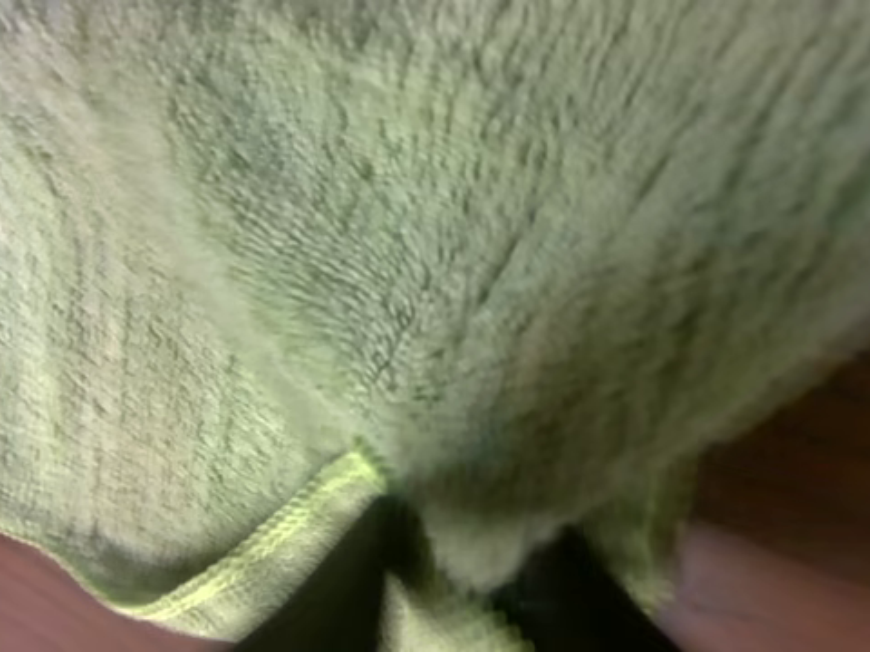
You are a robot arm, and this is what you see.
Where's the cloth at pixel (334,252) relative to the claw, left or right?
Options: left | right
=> left
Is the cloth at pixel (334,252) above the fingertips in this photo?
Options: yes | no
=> yes
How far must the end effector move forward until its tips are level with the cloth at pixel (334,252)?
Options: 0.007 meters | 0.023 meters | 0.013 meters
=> 0.023 meters
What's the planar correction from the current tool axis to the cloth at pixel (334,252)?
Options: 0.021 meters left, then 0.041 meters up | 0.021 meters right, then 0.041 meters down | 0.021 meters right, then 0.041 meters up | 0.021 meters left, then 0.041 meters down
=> 0.021 meters left, then 0.041 meters up
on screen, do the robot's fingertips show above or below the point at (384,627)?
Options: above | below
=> above
